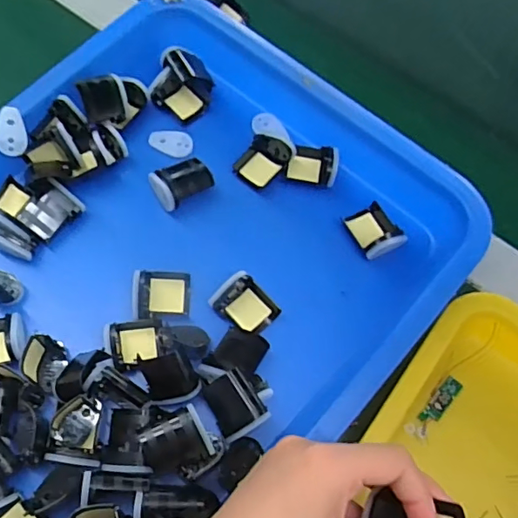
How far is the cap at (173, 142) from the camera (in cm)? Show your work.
Edge pixels: (148, 142), (193, 145)
Physical size ~ 3.8 cm
Apparent size = sqrt((193 - 148)**2 + (145 - 142)**2) = 45 px
Focal length ~ 520 px
Distance from the camera = focal length * physical size / apparent size = 520 * 3.8 / 45 = 43.9 cm
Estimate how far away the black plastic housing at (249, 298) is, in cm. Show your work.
Edge pixels: (223, 283), (264, 328)
Physical size ~ 4.5 cm
Apparent size = sqrt((264 - 223)**2 + (328 - 283)**2) = 61 px
Distance from the camera = focal length * physical size / apparent size = 520 * 4.5 / 61 = 38.4 cm
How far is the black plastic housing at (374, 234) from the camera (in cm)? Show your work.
Edge pixels: (363, 209), (387, 252)
Physical size ~ 3.8 cm
Apparent size = sqrt((387 - 363)**2 + (252 - 209)**2) = 49 px
Distance from the camera = focal length * physical size / apparent size = 520 * 3.8 / 49 = 40.3 cm
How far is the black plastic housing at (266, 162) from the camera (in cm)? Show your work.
Edge pixels: (279, 138), (247, 184)
Physical size ~ 4.5 cm
Apparent size = sqrt((279 - 247)**2 + (184 - 138)**2) = 56 px
Distance from the camera = focal length * physical size / apparent size = 520 * 4.5 / 56 = 41.8 cm
